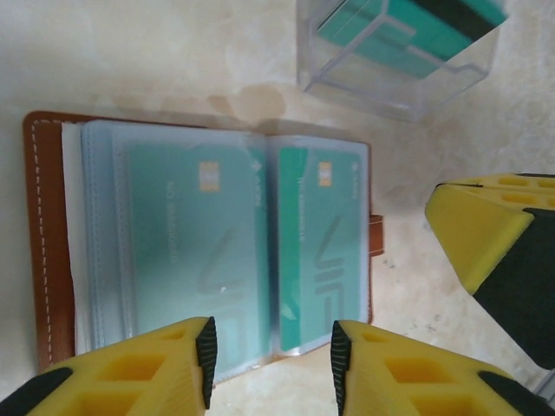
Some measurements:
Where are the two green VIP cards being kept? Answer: In the open card holder's clear sleeves
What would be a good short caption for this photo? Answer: Robot gripper above an open card holder
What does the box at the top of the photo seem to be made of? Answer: It seems to be made of clear plastic.
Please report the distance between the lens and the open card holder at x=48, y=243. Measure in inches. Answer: 3.9 in
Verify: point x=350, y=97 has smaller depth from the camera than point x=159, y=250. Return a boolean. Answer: False
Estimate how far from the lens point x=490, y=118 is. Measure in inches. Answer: 12.0 in
